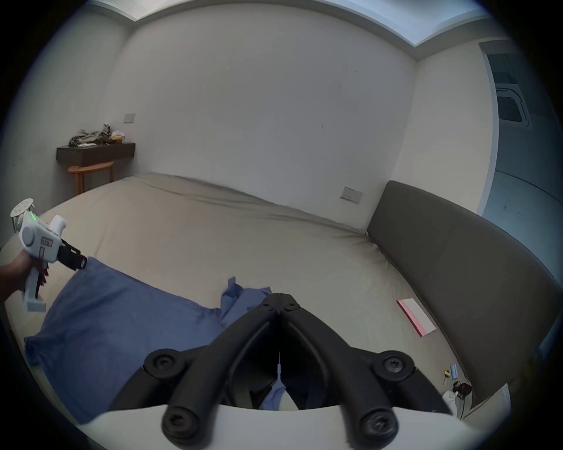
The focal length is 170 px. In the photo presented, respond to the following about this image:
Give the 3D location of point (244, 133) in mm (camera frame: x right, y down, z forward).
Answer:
(-268, -668, 1076)

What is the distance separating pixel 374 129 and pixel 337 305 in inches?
49.81

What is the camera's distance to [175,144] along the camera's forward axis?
1.086 metres

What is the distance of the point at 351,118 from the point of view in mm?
1014

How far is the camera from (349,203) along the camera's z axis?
1274 mm

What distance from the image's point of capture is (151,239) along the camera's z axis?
482 millimetres

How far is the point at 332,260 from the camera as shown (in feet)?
2.468

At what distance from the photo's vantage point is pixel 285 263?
0.628 meters

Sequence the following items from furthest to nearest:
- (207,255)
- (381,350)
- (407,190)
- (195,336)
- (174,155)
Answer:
(174,155) > (407,190) > (207,255) > (381,350) > (195,336)

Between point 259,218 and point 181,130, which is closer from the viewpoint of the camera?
point 259,218

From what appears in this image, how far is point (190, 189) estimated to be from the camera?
100.7 centimetres

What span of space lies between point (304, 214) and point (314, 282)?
2.322 feet

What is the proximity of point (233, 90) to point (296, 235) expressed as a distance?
1.144m

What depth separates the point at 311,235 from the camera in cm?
93.5

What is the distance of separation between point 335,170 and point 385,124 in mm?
595

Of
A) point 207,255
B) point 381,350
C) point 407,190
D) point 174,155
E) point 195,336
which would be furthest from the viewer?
point 174,155

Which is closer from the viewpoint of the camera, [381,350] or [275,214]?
[381,350]

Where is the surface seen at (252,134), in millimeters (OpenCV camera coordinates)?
(-209, -653, 1080)

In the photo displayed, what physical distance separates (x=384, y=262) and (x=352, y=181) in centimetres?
65.9

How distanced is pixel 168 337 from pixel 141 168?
160.3cm

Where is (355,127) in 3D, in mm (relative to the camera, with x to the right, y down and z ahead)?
(558, -739, 1037)

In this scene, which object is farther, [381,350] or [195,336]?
[381,350]

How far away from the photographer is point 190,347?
247 millimetres
